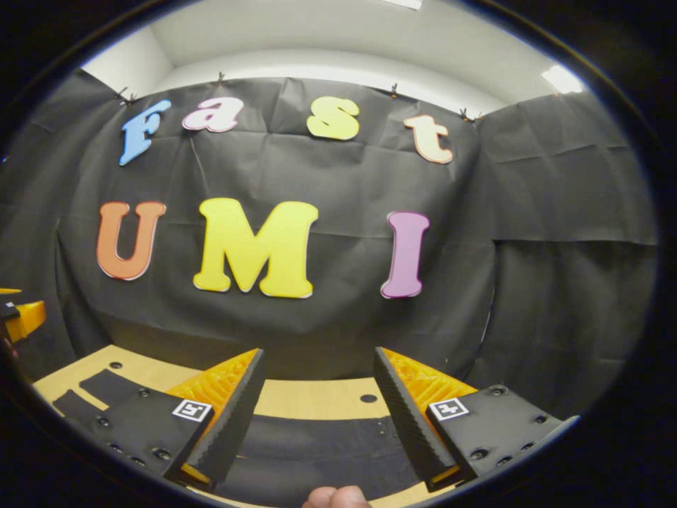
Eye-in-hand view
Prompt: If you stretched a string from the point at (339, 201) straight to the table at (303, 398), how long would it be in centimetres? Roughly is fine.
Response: 68

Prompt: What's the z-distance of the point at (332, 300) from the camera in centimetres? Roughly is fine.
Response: 68

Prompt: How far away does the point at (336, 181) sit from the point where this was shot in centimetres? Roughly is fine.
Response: 70

